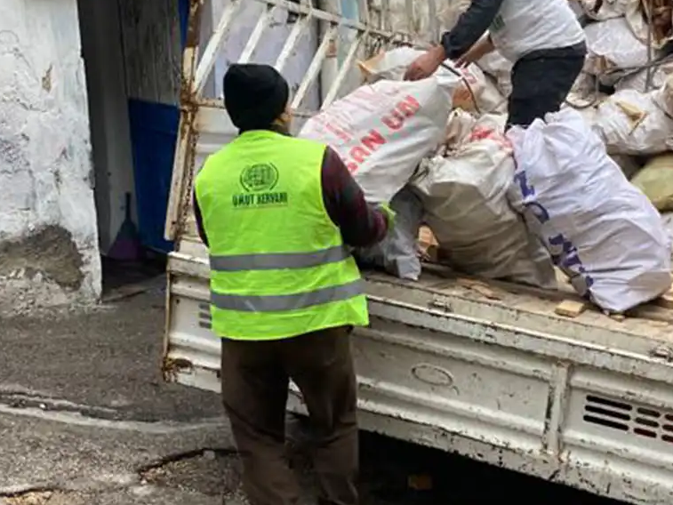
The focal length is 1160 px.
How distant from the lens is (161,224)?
7.32m

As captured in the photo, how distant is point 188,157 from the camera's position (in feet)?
13.6

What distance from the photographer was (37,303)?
5985mm

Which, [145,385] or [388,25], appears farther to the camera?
[388,25]

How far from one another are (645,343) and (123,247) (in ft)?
15.7

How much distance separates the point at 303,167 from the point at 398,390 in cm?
81

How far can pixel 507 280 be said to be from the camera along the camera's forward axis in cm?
391

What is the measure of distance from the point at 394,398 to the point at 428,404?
0.12 metres

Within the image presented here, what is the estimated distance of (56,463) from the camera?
4124mm

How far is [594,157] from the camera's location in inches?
145

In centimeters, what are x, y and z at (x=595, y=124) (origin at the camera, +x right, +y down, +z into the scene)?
(114, -57, 512)

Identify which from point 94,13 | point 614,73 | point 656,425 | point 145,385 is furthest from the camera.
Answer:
point 94,13

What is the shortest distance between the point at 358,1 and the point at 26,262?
214 cm

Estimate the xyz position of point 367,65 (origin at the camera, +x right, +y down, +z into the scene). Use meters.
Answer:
(0.14, -0.86, 5.33)

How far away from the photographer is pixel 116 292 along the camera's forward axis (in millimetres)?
6611

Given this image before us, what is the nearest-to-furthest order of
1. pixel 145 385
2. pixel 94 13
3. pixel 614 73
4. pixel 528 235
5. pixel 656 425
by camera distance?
pixel 656 425 → pixel 528 235 → pixel 145 385 → pixel 614 73 → pixel 94 13

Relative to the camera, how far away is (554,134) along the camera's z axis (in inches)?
146

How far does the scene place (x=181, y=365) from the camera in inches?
156

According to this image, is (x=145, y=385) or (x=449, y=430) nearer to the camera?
(x=449, y=430)

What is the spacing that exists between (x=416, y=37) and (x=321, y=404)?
123 inches

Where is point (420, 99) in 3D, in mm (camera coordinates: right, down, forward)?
(271, -492, 3709)

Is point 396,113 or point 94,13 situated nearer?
point 396,113

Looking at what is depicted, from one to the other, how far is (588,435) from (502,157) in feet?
3.06
